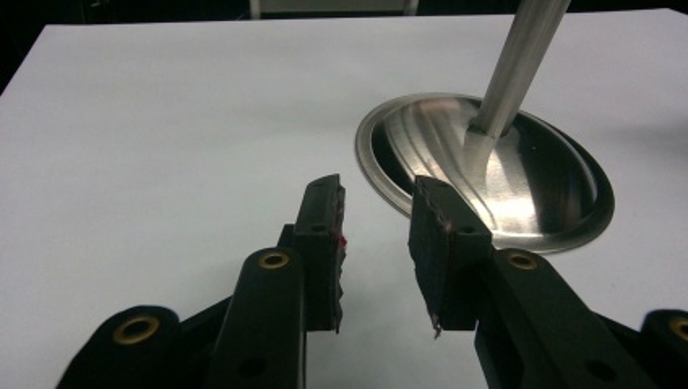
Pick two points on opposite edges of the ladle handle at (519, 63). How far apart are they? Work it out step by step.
Real size ≈ 1.8 cm
Opposite edges: (501, 55), (535, 71)
Apparent size = √((535 − 501)² + (71 − 55)²) = 38 px
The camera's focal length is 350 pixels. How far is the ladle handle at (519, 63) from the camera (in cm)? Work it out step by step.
Distance = focal length × real size / apparent size = 350 × 1.8 / 38 = 16.6 cm
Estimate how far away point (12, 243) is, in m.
0.140
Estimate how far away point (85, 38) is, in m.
0.287
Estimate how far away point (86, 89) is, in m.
0.230
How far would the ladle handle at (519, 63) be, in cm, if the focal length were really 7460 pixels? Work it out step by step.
Distance = focal length × real size / apparent size = 7460 × 1.8 / 38 = 353.4 cm
